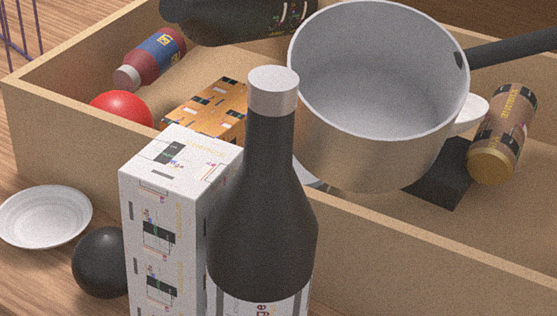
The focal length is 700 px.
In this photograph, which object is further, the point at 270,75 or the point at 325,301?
the point at 325,301

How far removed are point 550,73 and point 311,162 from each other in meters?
0.36

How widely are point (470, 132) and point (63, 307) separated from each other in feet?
1.80

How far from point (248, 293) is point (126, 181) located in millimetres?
116

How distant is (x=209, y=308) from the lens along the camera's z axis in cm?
50.1

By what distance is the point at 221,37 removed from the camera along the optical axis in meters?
0.74

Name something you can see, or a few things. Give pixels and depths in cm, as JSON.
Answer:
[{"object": "bowl", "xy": [43, 217], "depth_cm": 72.7}, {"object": "bottle", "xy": [263, 217], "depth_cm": 43.6}]

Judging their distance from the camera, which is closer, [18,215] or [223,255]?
[223,255]

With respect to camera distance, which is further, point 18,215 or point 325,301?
point 18,215

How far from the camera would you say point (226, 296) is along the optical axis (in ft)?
1.55

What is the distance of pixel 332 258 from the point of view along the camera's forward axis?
24.74 inches

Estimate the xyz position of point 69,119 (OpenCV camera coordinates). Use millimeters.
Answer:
(-209, -38, 696)

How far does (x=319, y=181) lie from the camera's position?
0.75m

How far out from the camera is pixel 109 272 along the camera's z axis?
0.61 meters

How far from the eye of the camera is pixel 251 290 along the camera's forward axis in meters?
0.46

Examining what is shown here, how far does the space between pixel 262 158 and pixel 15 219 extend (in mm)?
399

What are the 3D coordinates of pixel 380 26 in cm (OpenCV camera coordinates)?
(10.5, -13.4, 71.5)

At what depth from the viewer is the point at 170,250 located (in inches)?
19.95
